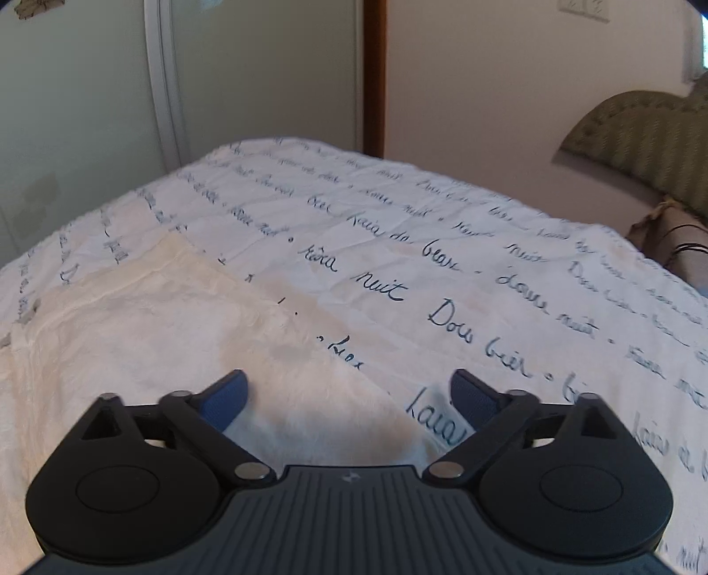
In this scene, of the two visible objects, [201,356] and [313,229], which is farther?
[313,229]

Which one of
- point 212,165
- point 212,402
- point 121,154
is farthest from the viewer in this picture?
point 121,154

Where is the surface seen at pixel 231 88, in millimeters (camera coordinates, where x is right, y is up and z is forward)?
(-345, 601, 773)

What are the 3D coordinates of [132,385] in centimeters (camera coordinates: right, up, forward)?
(-12.8, -5.1, 15.8)

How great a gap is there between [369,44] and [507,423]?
1406 mm

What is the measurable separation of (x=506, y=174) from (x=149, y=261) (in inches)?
45.83

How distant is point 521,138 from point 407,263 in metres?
1.021

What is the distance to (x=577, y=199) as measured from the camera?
89.5 cm

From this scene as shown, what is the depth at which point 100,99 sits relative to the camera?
0.495 m

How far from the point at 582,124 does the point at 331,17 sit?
0.917m

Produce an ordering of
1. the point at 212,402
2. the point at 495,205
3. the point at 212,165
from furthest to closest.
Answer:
the point at 212,165
the point at 495,205
the point at 212,402

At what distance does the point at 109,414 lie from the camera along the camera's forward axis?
0.068 m

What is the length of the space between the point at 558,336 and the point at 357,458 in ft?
0.501

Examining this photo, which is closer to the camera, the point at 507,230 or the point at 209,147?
the point at 507,230

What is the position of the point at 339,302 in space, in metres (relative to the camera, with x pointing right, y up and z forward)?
(-0.007, -0.003, 0.216)

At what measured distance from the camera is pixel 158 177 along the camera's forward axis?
721 mm

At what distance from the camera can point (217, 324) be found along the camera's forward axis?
0.200 m

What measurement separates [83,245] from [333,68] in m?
1.101

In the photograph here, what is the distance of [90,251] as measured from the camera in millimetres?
255

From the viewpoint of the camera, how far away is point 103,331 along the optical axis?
184 mm

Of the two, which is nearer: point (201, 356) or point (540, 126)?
point (201, 356)

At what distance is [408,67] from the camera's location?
41.46 inches

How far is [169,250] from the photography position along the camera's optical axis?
0.851ft
